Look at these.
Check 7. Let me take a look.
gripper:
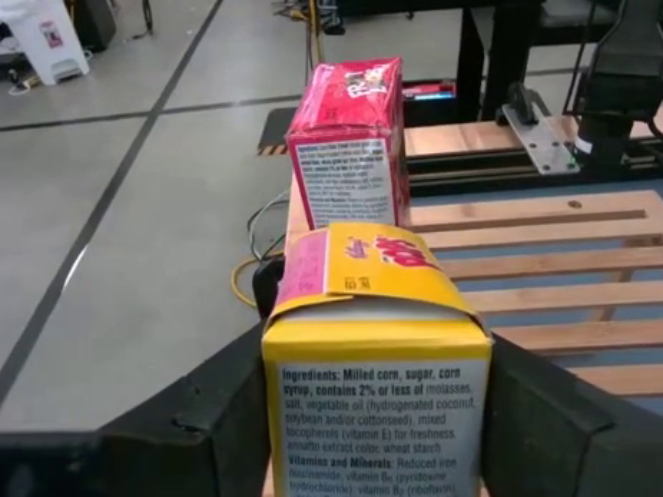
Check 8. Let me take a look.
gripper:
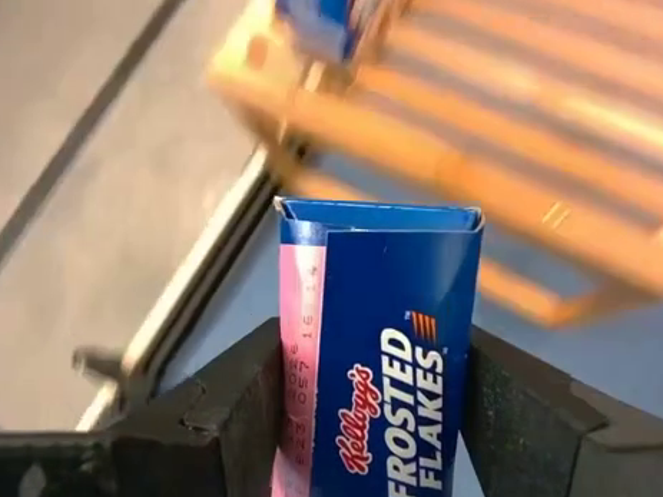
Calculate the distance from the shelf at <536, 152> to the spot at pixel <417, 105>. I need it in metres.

~0.060 meters.

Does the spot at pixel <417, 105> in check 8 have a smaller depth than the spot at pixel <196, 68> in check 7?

Yes.

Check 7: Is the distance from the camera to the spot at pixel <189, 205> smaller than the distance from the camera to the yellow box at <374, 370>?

No.

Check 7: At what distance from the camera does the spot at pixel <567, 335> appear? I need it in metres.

~0.241 meters.

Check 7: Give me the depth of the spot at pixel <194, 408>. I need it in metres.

~0.063 meters.

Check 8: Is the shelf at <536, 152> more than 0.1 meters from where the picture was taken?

Yes.

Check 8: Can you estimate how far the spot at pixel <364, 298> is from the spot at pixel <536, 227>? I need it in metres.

~0.147 meters.

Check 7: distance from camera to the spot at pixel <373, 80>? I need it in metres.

~0.198 meters.

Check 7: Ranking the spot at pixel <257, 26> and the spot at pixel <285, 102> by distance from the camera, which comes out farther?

The spot at pixel <257, 26>.

